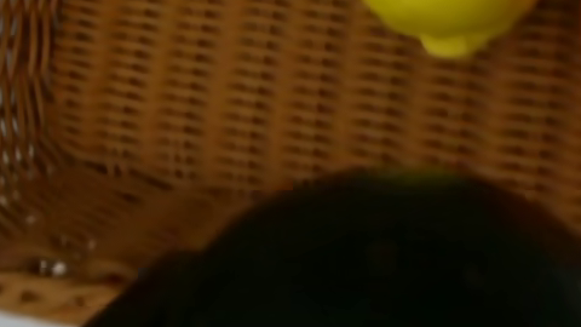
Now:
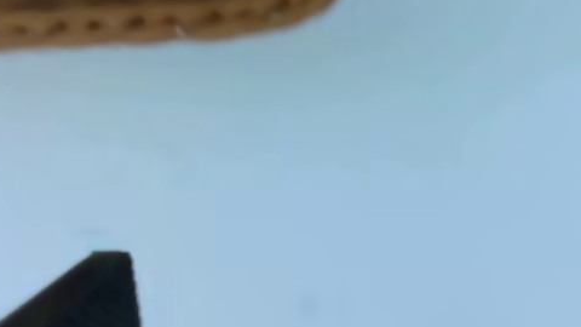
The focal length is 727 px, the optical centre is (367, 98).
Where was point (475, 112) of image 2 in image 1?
out of view
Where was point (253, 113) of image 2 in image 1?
out of view
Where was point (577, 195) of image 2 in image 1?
out of view
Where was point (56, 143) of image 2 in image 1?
out of view
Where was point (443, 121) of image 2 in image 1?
out of view
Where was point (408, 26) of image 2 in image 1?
out of view
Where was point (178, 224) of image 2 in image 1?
out of view
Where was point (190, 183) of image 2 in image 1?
out of view
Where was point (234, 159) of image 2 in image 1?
out of view
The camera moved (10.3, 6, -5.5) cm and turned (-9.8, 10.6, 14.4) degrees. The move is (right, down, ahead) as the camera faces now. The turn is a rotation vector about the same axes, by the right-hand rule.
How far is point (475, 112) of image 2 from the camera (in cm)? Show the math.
Same point in image 1: out of view, so can't triangulate
Depth: about 33.7 cm
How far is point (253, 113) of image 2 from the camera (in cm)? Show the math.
Same point in image 1: out of view, so can't triangulate
Depth: about 33.7 cm
